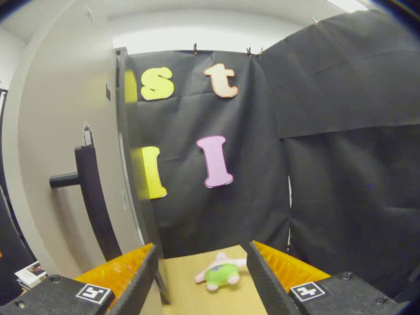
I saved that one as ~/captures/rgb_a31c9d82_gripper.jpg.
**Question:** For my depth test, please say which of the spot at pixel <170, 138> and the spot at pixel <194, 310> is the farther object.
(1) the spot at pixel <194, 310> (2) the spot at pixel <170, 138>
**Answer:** (2)

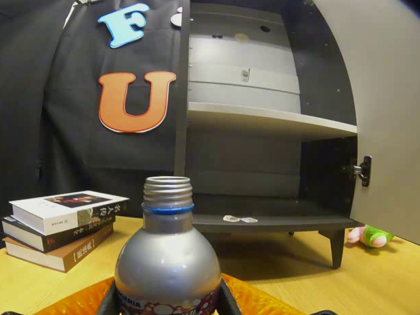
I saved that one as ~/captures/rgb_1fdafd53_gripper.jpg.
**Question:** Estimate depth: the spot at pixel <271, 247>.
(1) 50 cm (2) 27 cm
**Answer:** (1)

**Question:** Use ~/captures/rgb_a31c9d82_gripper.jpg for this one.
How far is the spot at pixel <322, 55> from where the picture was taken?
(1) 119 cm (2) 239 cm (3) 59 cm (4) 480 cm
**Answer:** (3)

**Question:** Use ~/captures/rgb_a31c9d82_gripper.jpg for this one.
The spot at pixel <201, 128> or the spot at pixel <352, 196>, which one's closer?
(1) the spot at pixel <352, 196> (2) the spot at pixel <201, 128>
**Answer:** (1)

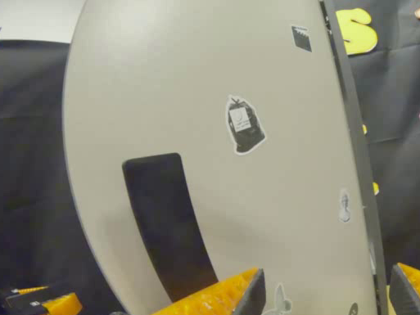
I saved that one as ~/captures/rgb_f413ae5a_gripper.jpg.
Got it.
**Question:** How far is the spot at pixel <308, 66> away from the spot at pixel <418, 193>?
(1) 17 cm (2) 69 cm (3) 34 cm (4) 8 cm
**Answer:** (2)

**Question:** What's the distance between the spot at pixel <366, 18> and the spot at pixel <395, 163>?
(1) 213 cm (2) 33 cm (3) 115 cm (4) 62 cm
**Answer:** (4)

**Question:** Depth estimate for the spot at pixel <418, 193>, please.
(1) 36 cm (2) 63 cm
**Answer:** (2)

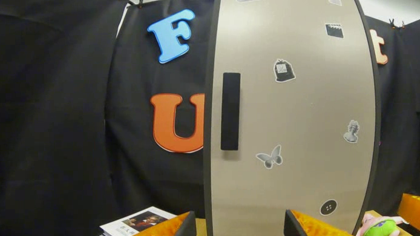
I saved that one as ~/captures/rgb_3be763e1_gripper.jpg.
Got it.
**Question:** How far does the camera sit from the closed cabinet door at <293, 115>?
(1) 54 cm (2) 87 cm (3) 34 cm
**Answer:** (3)

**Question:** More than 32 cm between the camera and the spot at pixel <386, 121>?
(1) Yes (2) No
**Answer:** (1)

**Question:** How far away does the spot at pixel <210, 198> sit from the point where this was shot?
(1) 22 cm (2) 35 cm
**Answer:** (2)

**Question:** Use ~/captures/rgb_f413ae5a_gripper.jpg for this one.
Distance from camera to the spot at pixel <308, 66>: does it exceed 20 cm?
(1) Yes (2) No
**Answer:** (1)

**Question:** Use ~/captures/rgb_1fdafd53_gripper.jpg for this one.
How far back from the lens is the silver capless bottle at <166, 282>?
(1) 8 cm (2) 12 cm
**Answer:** (1)

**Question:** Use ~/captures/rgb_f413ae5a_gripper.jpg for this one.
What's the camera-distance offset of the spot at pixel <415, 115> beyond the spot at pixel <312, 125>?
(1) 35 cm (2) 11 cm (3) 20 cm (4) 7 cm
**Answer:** (1)

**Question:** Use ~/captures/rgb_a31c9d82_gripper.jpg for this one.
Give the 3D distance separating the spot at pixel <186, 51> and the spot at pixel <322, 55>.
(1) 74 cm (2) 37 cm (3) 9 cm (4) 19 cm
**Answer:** (1)

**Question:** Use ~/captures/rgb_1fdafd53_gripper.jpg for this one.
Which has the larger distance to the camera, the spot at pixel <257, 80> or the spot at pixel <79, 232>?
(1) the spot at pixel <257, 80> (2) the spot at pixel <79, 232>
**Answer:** (1)

